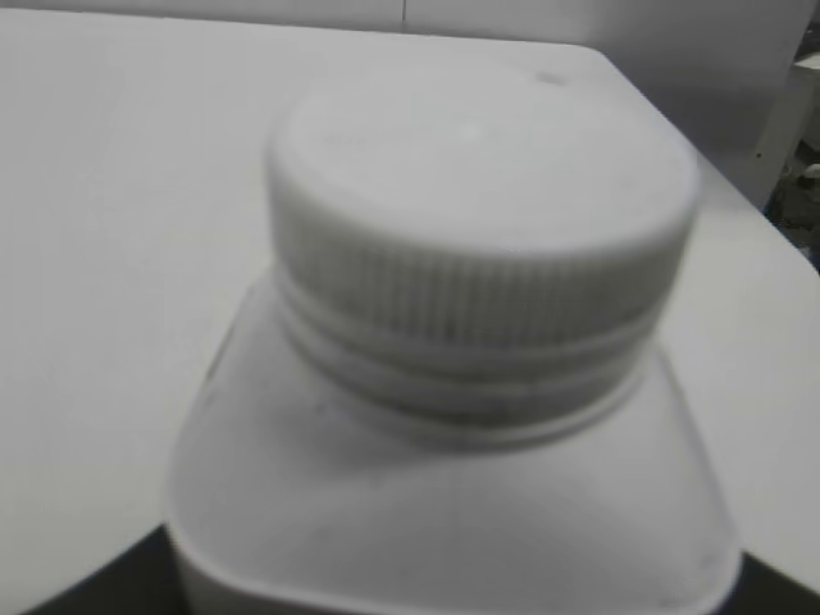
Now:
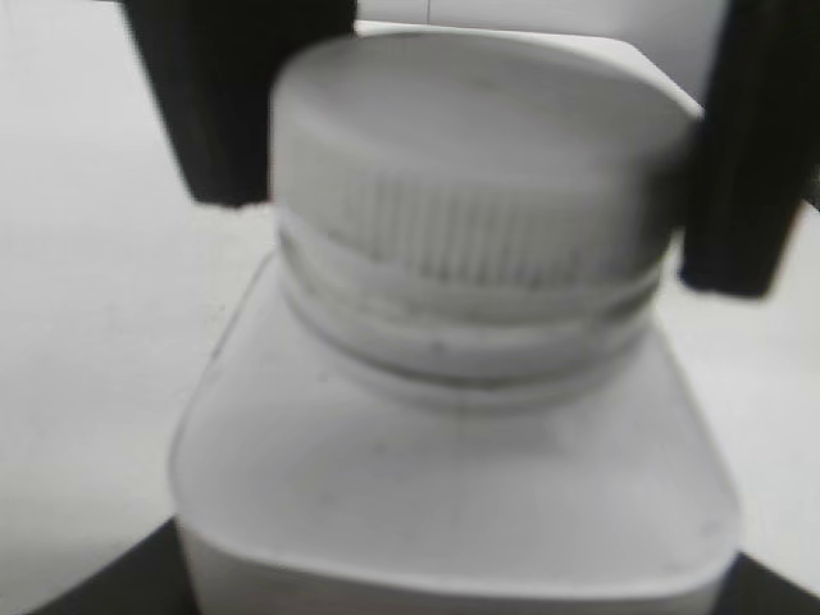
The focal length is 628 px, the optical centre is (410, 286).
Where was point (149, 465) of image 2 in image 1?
[153, 482]
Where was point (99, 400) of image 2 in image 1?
[104, 423]
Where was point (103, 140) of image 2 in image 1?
[95, 168]
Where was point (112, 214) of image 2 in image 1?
[107, 243]
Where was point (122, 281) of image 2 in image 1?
[120, 308]
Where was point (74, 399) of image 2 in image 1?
[82, 422]
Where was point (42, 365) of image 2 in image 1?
[50, 392]
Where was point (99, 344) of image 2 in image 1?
[101, 369]
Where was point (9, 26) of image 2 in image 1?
out of view
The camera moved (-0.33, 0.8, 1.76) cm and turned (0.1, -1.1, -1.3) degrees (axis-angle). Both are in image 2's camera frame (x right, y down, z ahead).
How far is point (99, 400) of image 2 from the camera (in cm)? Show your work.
In image 1: (104, 423)
Lens distortion: small
With the camera's turn undone = (104, 423) rotated by (-0.1, 1.1, 1.3) degrees = (116, 416)
Disparity in x = 116 - 99 = 17 px
Pixels from centre = 116 - 410 = -294 px
Depth = (focal length * move right - pixels from centre * move ahead) / disparity = (628 * (-0.33) - (-294) * 1.76) / 17 = (-207.24 - (-517.44)) / 17 = 310.2 / 17 = 18.2 cm
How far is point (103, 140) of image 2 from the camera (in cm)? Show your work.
In image 1: (95, 168)
Lens distortion: small
With the camera's turn undone = (95, 168) rotated by (-0.1, 1.1, 1.3) degrees = (113, 163)
Disparity in y = 163 - 140 = 23 px
Pixels from centre = 163 - 286 = -123 px
Depth = (focal length * move down - pixels from centre * move ahead) / disparity = (628 * 0.8 - (-123) * 1.76) / 23 = (502.4 - (-216.48)) / 23 = 718.88 / 23 = 31.3 cm
